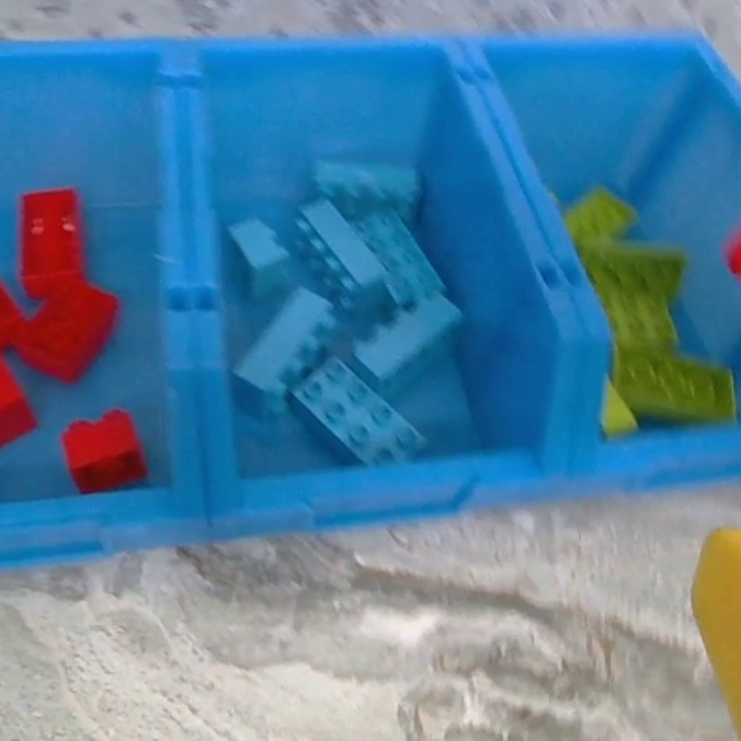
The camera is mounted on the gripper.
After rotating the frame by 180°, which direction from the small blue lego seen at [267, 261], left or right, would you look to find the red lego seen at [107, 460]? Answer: right
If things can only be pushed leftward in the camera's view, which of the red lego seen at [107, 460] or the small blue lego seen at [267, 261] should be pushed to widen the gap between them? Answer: the red lego
